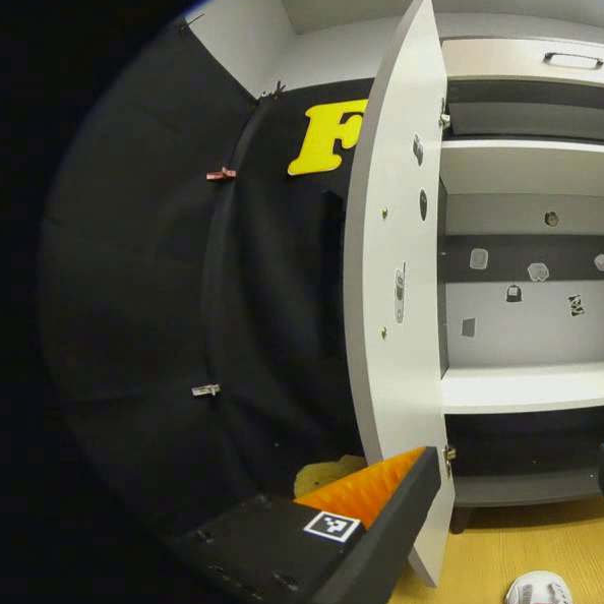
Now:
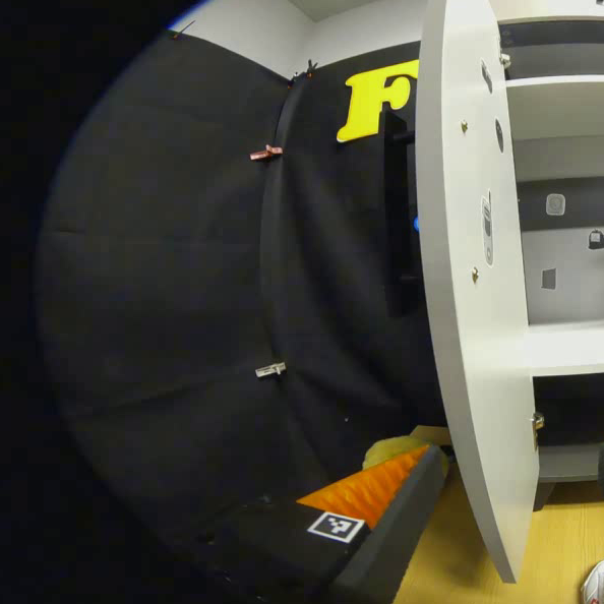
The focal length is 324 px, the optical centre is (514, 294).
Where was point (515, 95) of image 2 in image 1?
[450, 156]
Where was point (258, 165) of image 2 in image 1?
[212, 186]
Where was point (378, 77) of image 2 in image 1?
[336, 112]
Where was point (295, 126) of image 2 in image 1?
[252, 150]
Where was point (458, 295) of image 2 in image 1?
[368, 349]
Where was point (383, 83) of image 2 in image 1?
[339, 119]
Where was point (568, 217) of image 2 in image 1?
[490, 271]
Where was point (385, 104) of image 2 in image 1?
[337, 141]
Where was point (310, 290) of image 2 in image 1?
[247, 317]
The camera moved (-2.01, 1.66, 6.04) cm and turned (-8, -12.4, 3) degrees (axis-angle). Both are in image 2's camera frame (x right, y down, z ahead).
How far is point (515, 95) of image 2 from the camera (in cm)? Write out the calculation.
Same point in image 1: (450, 156)
Lens distortion: too large to triangulate
Depth by eye ≈ 42.4 cm
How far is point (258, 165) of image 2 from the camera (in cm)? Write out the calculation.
Same point in image 1: (212, 186)
Lens distortion: too large to triangulate
Depth by eye ≈ 66.9 cm
